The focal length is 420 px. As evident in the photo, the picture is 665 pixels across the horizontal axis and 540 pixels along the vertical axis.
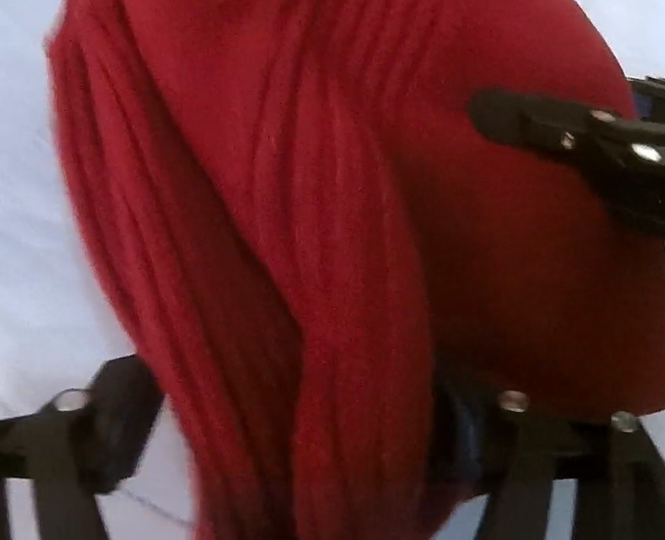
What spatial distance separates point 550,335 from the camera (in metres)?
0.104

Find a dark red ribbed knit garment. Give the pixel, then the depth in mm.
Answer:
(323, 143), 78 mm

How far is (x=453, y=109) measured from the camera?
0.309ft

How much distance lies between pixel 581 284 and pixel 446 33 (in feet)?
0.255

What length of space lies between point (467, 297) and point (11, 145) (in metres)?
0.174

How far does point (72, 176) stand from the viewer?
7.7 centimetres

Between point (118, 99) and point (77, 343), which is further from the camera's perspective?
point (77, 343)

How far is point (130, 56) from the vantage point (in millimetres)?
77

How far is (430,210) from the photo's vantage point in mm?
92

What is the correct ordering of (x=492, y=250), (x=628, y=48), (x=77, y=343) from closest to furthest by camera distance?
1. (x=492, y=250)
2. (x=77, y=343)
3. (x=628, y=48)

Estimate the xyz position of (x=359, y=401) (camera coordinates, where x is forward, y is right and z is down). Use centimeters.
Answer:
(7.7, 0.6, 2.5)

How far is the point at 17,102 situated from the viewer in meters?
0.130

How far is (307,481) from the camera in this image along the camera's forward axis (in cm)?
7.4

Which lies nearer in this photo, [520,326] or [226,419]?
[226,419]

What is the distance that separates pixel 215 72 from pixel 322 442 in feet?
0.256

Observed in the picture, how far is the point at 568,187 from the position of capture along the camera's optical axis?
9.8cm

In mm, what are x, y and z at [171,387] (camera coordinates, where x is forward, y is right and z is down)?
(75, -31, 24)
